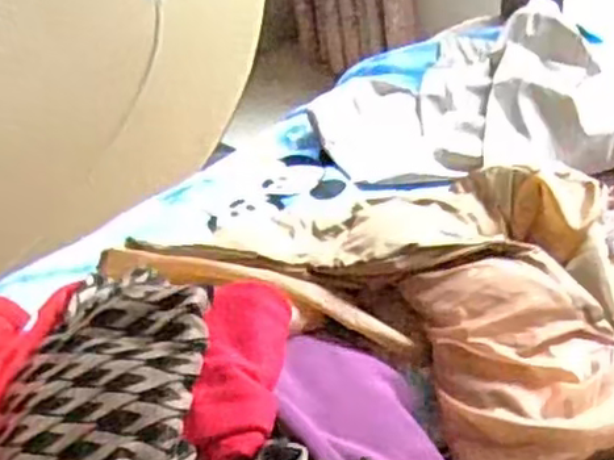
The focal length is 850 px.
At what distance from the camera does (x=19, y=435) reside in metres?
0.67

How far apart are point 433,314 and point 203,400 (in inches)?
10.04

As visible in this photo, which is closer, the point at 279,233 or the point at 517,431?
the point at 517,431

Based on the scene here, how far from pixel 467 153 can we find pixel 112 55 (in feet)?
2.21

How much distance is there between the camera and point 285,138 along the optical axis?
1333 millimetres

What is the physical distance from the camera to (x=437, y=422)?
31.35 inches

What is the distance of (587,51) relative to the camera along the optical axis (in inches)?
52.10

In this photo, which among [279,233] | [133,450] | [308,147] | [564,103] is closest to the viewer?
[133,450]

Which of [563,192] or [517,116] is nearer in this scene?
[563,192]

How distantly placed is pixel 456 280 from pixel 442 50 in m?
0.70

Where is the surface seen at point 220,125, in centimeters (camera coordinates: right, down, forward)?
(-16.4, -20.4, 174.1)

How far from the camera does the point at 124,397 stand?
2.140 feet

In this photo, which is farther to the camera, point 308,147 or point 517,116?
point 308,147

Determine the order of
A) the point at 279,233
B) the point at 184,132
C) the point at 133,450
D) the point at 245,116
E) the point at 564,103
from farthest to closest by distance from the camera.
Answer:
the point at 245,116 > the point at 184,132 > the point at 564,103 > the point at 279,233 > the point at 133,450

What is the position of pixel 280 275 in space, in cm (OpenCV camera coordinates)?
(-2.4, 4.5, 84.2)

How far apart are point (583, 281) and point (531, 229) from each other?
85 mm

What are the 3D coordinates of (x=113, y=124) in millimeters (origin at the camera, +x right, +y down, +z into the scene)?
(-327, -181, 1565)

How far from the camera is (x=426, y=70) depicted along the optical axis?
4.542ft

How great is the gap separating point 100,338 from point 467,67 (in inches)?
32.89

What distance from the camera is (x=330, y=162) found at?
125.3cm

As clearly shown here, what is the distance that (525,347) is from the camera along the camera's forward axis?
0.79 meters

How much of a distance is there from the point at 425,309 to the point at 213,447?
0.900 ft

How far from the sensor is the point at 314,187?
116.6 centimetres
